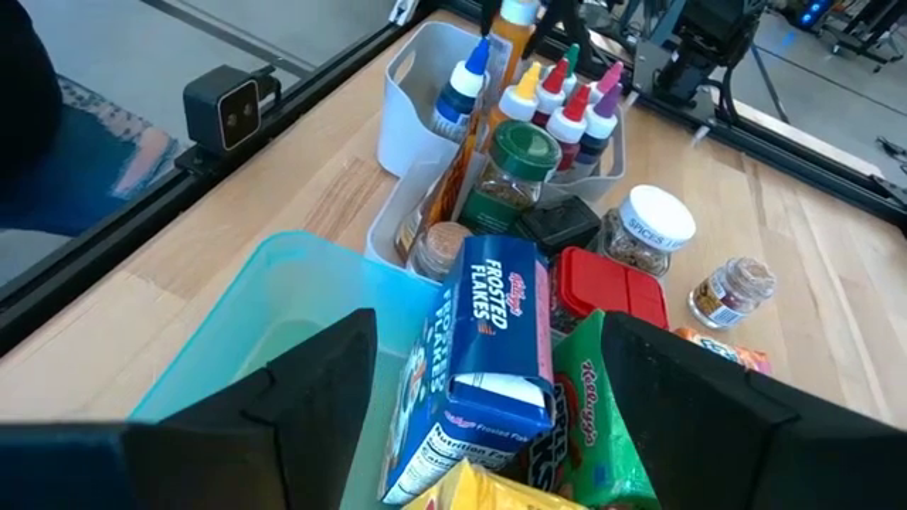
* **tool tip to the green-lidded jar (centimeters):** 18.4
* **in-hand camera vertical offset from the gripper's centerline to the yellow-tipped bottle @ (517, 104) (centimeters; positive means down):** -3.9
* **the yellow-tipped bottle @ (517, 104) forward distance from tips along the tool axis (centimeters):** 25.3
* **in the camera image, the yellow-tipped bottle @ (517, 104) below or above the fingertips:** above
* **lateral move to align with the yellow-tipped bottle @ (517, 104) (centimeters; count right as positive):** 3.7
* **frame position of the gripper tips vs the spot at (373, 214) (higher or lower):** lower
